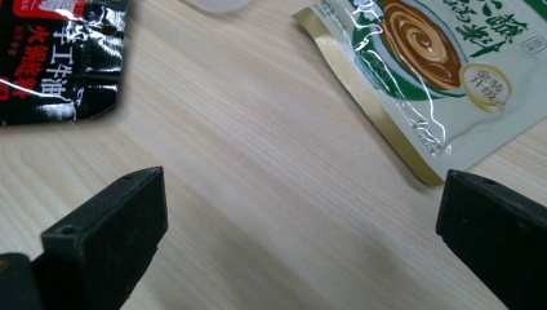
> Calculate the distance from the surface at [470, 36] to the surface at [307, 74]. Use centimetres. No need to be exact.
9 cm.
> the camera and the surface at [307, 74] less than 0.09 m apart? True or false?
False.
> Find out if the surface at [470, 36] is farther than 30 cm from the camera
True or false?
False.
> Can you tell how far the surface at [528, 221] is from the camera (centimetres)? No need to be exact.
6 cm.
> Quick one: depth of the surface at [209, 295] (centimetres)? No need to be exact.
11 cm.
